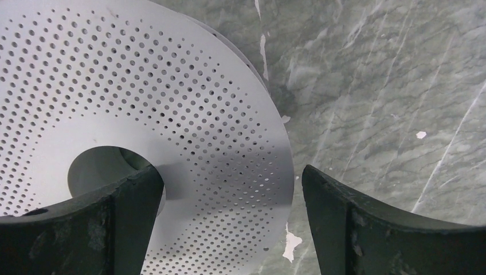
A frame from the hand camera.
Question: Tell me if the grey perforated spool disc at pixel column 122, row 78 is on the right or left side of the gripper as shown in the photo.
(1) right
(2) left
Answer: 2

Question: Toward the small white scrap at pixel column 420, row 134: must the grey perforated spool disc at pixel column 122, row 78 shift left or right in the frame?
(1) left
(2) right
Answer: 2

Question: Will the fingertips go beyond the small white scrap at pixel column 420, row 134 if the gripper is pushed forward 20 millimeters?
(1) Yes
(2) No
Answer: 2

Question: Using the small white scrap at pixel column 420, row 134 as the baseline, is the grey perforated spool disc at pixel column 122, row 78 farther from the camera or closer to it?
(1) farther
(2) closer
Answer: 2

